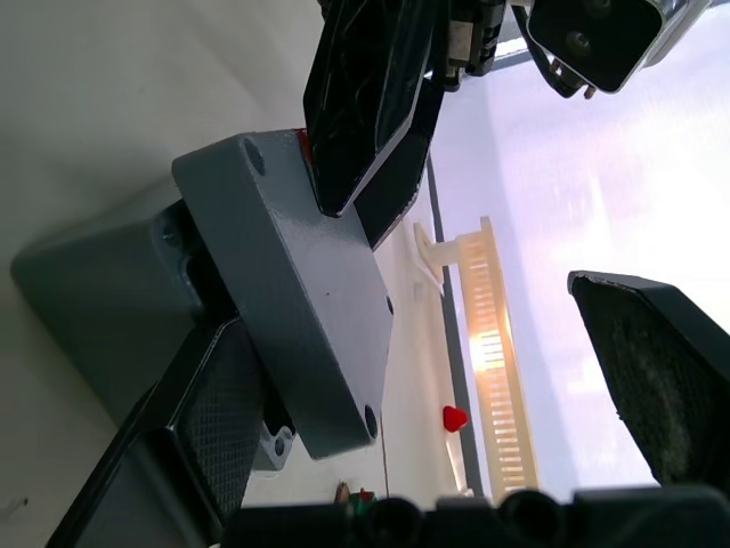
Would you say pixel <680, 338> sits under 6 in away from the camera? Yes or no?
yes

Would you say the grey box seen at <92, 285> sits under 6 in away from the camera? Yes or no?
yes

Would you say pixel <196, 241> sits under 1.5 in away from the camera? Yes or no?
no

